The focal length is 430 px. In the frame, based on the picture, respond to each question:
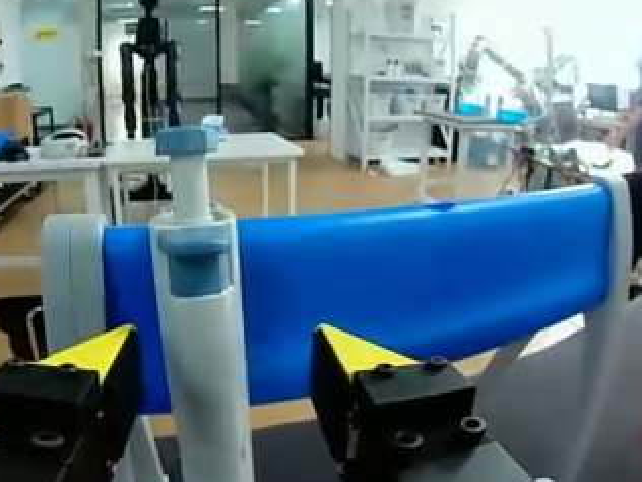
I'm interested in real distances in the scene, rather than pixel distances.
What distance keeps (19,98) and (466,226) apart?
11.263ft

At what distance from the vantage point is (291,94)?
5724 millimetres

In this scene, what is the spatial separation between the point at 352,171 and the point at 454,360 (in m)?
4.273

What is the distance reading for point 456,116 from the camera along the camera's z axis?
3.092 m

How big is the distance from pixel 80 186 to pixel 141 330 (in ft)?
13.182

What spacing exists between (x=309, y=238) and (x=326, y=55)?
5.897 metres

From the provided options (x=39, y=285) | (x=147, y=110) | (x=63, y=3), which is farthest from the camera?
(x=63, y=3)

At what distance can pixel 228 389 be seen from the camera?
0.375 ft

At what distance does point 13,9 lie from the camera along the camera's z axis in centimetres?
378.4

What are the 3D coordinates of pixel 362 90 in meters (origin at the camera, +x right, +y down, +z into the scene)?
(0.481, -1.558, 4.370)

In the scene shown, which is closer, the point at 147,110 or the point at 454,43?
the point at 147,110

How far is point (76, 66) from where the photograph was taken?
15.092 ft

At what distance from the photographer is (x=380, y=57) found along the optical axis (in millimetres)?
4369

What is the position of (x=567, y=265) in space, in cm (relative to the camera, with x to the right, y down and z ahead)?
(13.3, 1.8, 20.4)

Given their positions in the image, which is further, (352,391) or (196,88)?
(196,88)

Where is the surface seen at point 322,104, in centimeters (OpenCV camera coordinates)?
(4.9, -184.8, 572.7)

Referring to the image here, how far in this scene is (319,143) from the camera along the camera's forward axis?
5711 mm

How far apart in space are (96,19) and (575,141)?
5.444 m

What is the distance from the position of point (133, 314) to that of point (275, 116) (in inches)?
233.32

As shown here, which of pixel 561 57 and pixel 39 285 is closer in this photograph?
pixel 39 285

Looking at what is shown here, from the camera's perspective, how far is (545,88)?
2702 millimetres

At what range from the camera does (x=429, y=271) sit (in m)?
0.168

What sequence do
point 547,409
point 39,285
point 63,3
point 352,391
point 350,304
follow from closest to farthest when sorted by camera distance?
point 352,391, point 350,304, point 547,409, point 39,285, point 63,3
